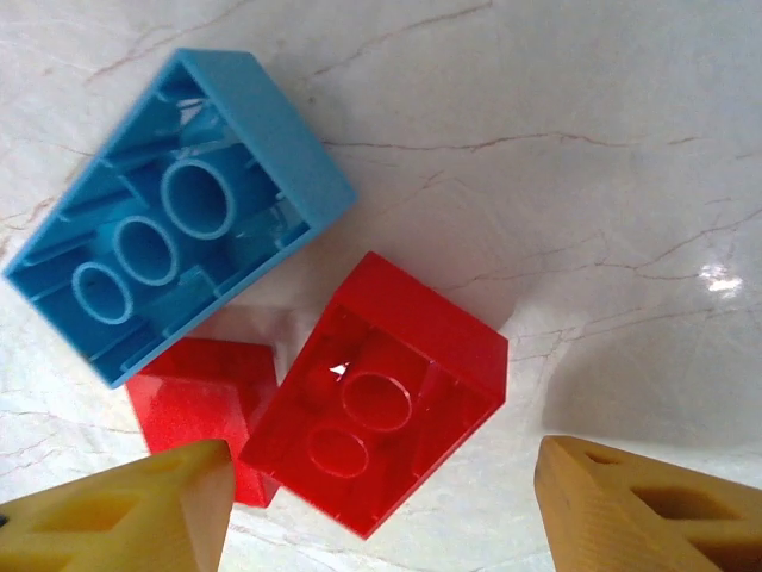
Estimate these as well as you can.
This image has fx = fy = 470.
[request] Which side of the smooth blue brick near (192, 213) would I tap, right or left as seen in the image, to move it closer to the red lego near (395, 378)?
Options: right | left
[reply] left
[request] Which side should I shove the smooth blue brick near (192, 213) from, right or left, so it slides out of the frame across the closer side edge?
Options: left | right
[reply] right
[request] If y coordinates were measured upward from the bottom edge of the photo, which of the red lego near (395, 378) or the smooth blue brick near (192, 213) would have the larger y?
Options: the red lego | the smooth blue brick
[reply] the smooth blue brick
